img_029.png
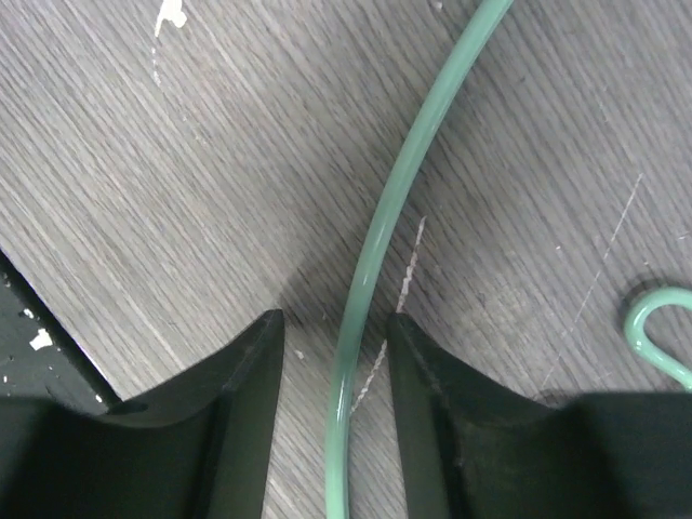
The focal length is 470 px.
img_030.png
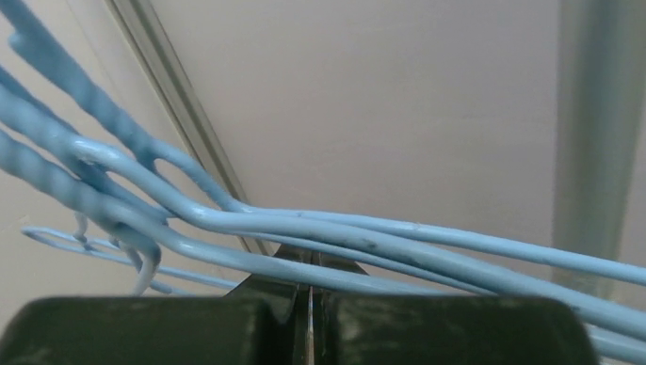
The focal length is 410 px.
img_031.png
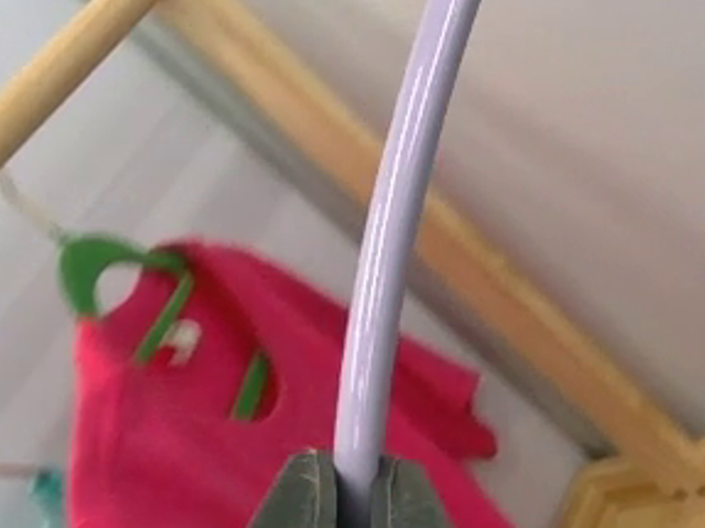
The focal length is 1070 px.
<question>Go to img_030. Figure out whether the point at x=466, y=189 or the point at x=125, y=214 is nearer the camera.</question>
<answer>point at x=125, y=214</answer>
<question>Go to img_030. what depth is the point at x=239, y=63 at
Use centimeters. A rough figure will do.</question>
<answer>39</answer>
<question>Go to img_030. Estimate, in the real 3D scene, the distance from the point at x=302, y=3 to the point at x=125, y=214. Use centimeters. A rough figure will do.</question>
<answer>23</answer>
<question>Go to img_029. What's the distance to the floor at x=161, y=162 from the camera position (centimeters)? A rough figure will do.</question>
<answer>15</answer>
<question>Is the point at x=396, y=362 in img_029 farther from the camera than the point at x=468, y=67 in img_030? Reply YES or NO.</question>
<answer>NO.</answer>
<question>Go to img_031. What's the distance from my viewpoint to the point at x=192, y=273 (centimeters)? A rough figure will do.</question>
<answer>65</answer>
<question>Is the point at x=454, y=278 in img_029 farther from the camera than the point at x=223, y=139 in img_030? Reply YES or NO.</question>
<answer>NO.</answer>
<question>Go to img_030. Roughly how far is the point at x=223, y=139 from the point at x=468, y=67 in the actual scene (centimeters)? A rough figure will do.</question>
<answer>34</answer>
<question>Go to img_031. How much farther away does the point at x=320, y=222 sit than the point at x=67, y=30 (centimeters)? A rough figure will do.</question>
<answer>20</answer>
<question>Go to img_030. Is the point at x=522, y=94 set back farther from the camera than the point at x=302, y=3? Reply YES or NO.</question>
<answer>NO.</answer>
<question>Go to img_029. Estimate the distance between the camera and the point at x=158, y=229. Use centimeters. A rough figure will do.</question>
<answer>15</answer>
